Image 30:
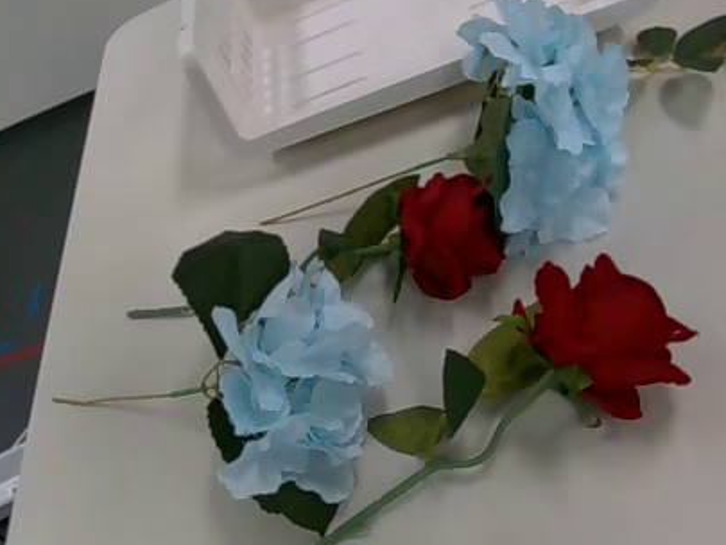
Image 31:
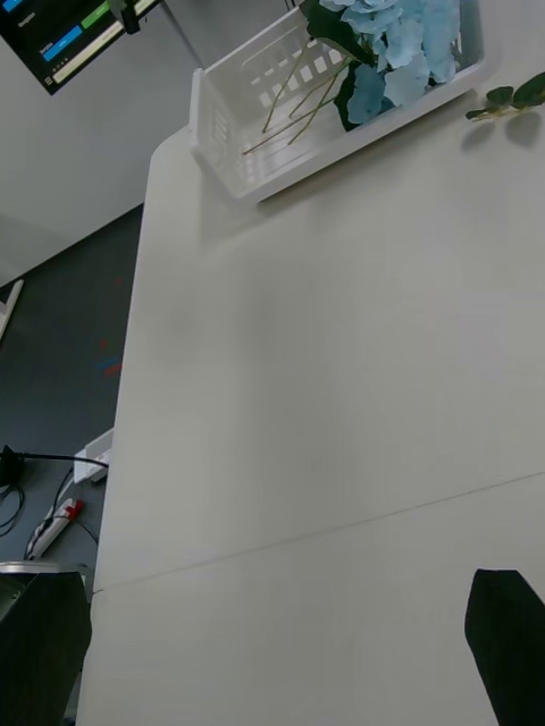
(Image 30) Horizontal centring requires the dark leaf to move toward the right.
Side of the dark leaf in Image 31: right.
